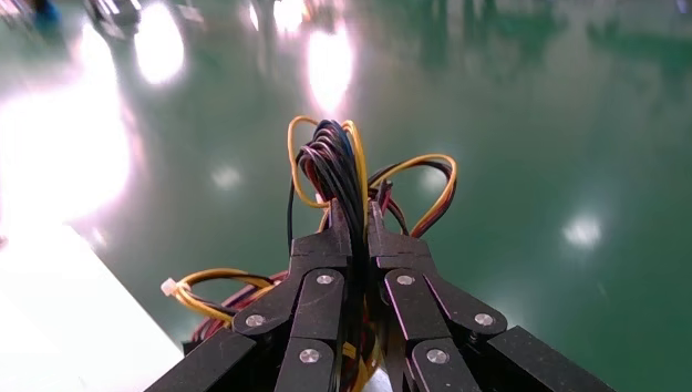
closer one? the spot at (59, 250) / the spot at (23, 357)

the spot at (23, 357)

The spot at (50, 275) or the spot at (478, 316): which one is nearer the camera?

the spot at (478, 316)

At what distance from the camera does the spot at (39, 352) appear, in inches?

approximately 25.9 in

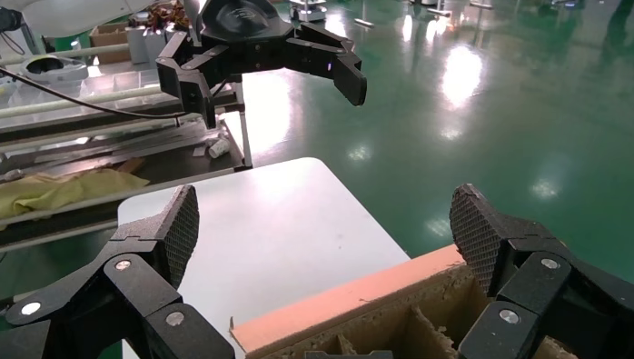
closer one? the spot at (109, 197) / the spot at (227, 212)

the spot at (227, 212)

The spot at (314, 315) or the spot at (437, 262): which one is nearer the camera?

the spot at (314, 315)

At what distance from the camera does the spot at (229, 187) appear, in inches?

approximately 41.7 in

